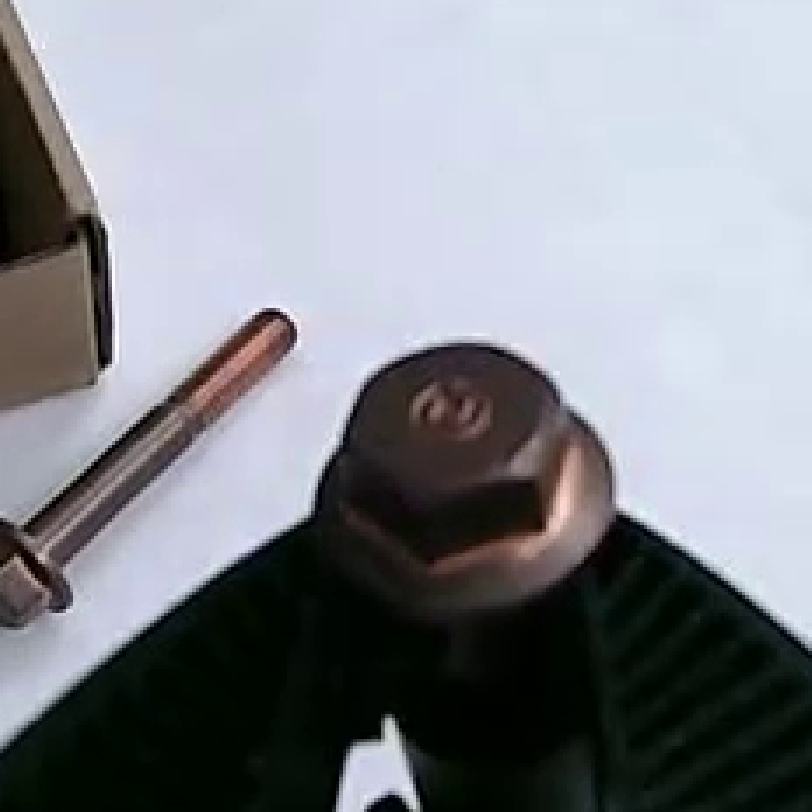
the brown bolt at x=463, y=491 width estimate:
0.021 m.
